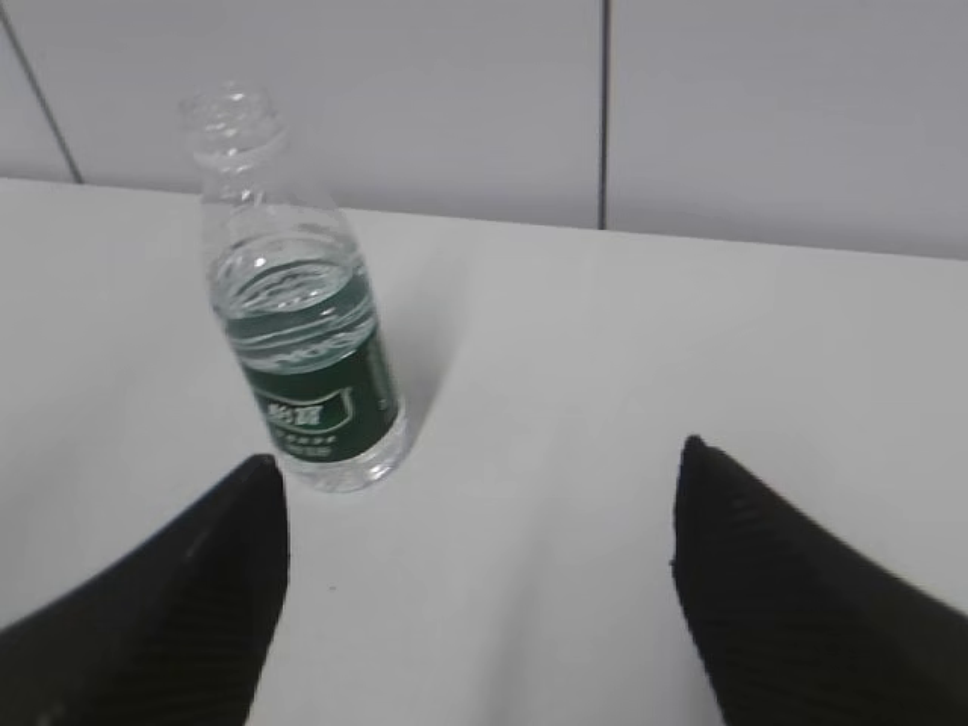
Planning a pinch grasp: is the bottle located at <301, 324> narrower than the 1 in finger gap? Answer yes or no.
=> No
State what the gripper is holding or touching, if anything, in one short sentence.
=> The gripper isn't holding or touching anything.
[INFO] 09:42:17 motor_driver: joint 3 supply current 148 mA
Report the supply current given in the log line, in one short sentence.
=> The supply current is 148 mA.
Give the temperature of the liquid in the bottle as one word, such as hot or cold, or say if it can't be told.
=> Unknown
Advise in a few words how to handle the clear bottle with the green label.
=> Grip gently and keep upright.
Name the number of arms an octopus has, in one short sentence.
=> An octopus has eight arms.
